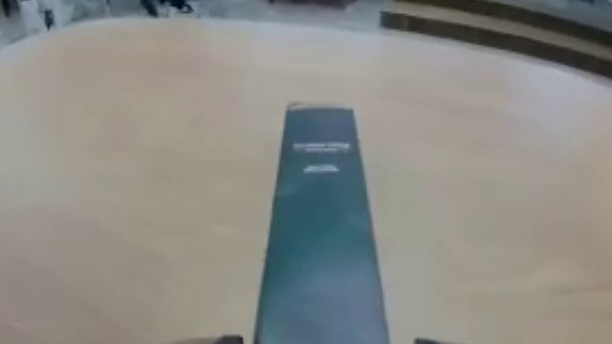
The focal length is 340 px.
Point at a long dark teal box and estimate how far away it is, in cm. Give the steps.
Position in the image: (322, 273)
Edges: (262, 287), (381, 287)
Apparent size = 381 - 262 = 119 px
Physical size ≈ 3.8 cm
Depth = focal length * physical size / apparent size = 340 * 3.8 / 119 = 10.9 cm
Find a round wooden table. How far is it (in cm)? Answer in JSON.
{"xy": [50, 185], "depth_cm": 18.3}
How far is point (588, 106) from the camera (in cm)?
27.0
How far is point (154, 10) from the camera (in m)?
2.299
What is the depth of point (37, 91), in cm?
28.9
